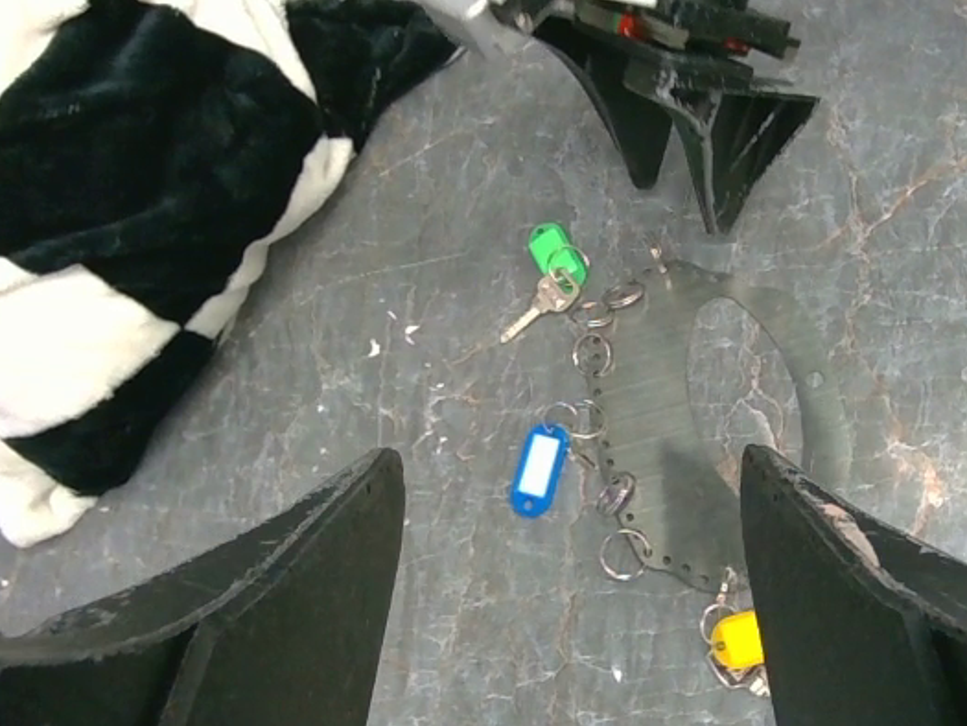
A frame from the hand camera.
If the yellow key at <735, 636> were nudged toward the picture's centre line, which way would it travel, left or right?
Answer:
left
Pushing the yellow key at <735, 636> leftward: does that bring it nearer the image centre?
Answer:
yes
